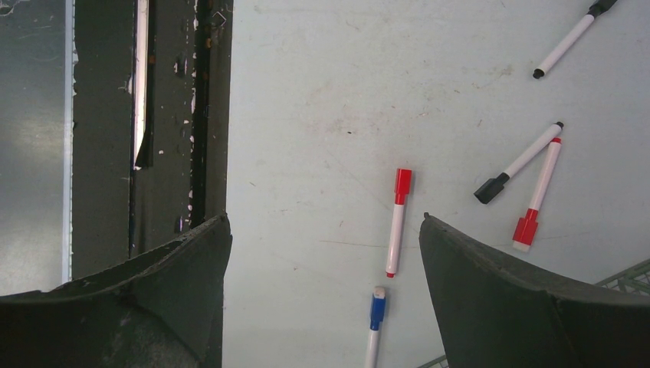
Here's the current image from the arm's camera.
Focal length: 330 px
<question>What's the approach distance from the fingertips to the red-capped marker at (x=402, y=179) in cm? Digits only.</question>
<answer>11.6</answer>
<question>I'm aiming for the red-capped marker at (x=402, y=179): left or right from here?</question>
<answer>right</answer>
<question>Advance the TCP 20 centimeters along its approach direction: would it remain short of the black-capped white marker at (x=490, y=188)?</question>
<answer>no</answer>
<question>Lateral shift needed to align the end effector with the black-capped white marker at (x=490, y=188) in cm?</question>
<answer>right: 15.5</answer>
